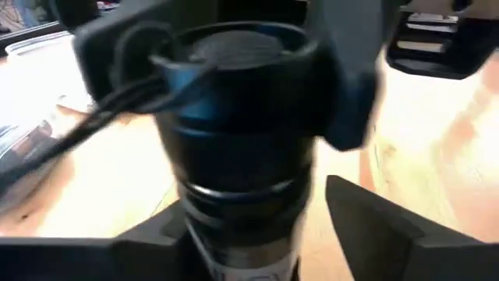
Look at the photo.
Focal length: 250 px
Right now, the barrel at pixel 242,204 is 5.4 cm from the gripper tips.
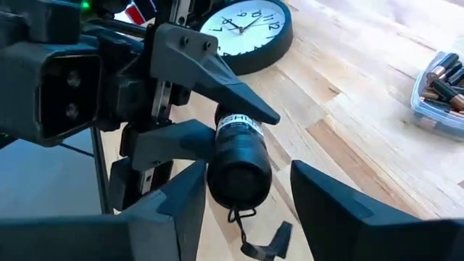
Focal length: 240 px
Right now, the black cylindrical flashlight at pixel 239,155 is 1.8 cm from the gripper tips.
